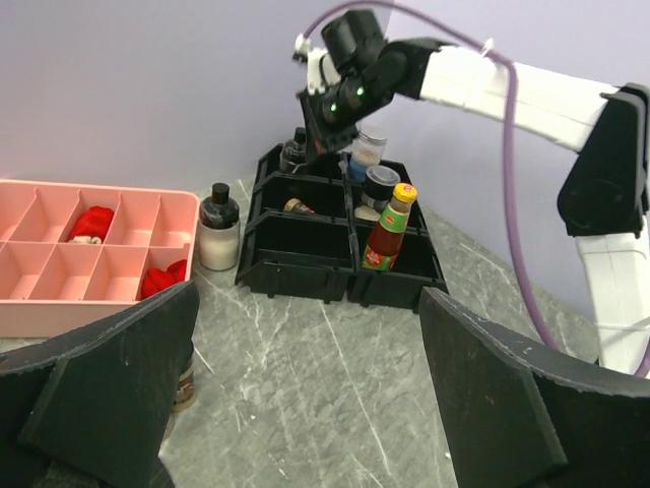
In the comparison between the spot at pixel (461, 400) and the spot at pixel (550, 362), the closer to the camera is the spot at pixel (550, 362).
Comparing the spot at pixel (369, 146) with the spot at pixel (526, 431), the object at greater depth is the spot at pixel (369, 146).
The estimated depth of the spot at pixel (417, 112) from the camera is 879 mm.
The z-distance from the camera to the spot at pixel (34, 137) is 575 mm.
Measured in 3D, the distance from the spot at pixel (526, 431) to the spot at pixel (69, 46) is 676 mm.
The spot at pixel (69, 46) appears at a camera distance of 535 mm.
